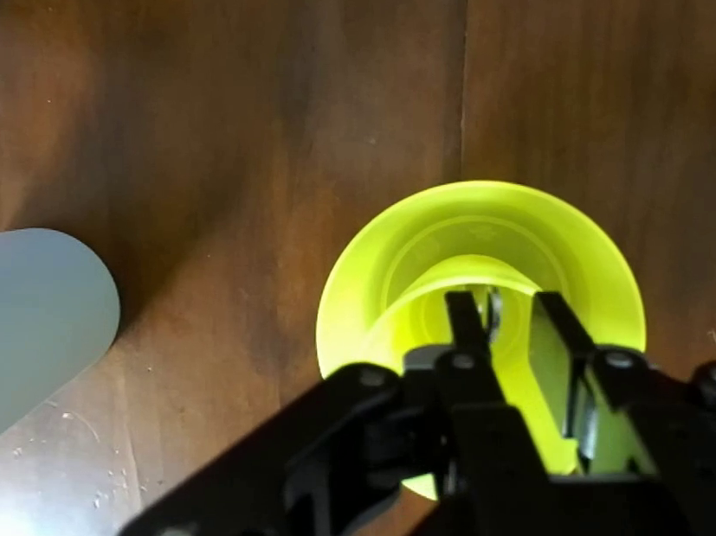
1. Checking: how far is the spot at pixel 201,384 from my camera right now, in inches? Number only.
12.0
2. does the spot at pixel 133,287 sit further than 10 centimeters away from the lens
Yep.
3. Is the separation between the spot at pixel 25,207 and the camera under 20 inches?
Yep.
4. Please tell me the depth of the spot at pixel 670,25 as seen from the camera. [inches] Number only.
9.4
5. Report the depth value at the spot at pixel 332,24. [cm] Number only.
25.9
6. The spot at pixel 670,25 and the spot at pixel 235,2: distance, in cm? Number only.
17.3
